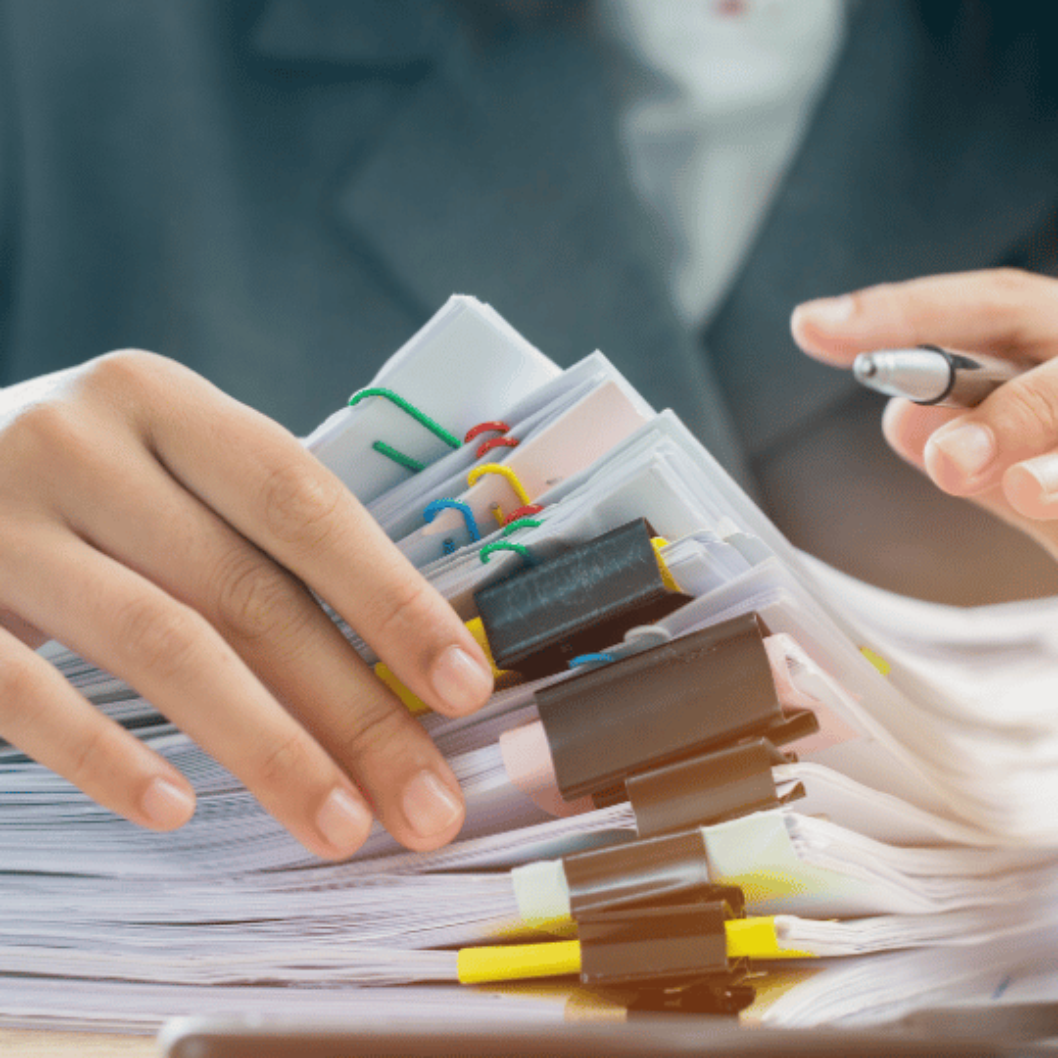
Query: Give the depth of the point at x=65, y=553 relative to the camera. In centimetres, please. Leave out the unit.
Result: 26
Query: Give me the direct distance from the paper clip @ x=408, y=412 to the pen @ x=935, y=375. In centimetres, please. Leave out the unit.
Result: 12
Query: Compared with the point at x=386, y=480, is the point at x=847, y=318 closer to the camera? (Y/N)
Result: N.
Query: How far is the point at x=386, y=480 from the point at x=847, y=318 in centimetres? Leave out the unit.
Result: 16
